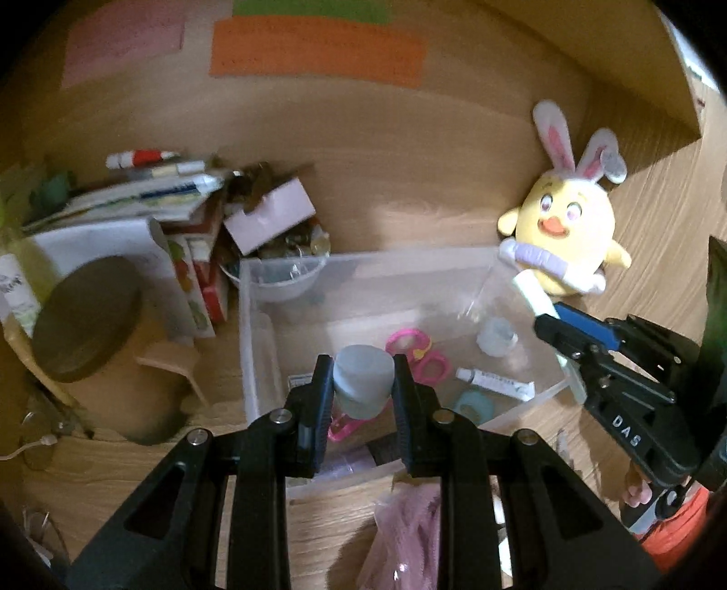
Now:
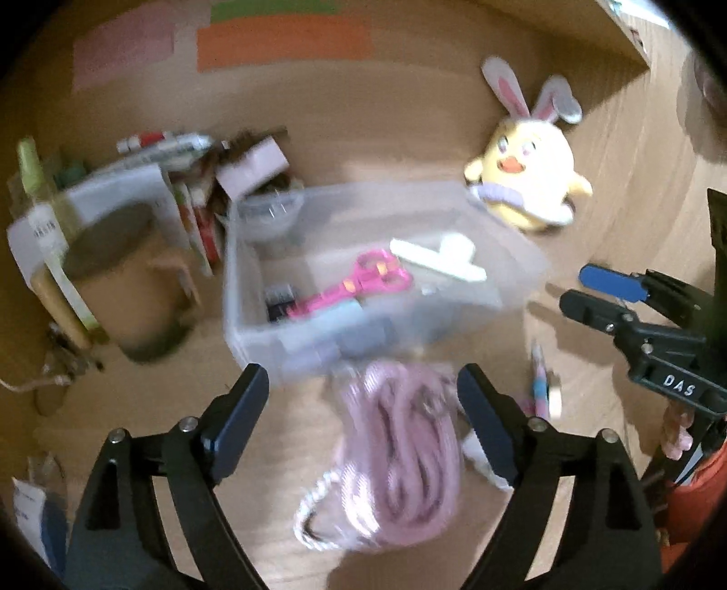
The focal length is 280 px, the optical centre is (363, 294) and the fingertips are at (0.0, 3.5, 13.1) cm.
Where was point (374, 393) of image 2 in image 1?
[417, 519]
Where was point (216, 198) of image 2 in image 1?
[221, 246]
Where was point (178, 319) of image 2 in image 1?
[177, 405]
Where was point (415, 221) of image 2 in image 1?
[451, 290]
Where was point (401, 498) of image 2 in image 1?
out of view
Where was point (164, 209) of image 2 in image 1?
[155, 266]
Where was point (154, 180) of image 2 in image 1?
[141, 235]
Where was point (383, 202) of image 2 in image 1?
[415, 265]
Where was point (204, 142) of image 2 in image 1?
[211, 181]
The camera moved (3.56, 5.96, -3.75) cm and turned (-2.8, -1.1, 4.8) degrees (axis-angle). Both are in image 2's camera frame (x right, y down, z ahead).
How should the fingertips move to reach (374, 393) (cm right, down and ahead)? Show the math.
Same point in image 1: (417, 519)
Lens distortion: too large to triangulate
Estimated depth: about 15.8 cm
Right of the camera: about 0.7 cm
Down from the camera: about 5.8 cm
Offset = (right, down, depth) - fingertips = (0.7, 5.8, 15.8) - (0.0, 3.5, 13.1) = (0.7, 2.3, 2.7) cm
Between the fingers? no
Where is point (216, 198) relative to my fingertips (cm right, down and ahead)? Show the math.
Same point in image 1: (221, 246)
Lens distortion: too large to triangulate
Estimated depth: about 25.4 cm
Right of the camera: about -15.6 cm
Down from the camera: about -10.2 cm
Offset = (right, down, depth) - fingertips = (-15.6, -10.2, 25.4) - (0.0, 3.5, 13.1) = (-15.6, -13.7, 12.3) cm
Between the fingers? no
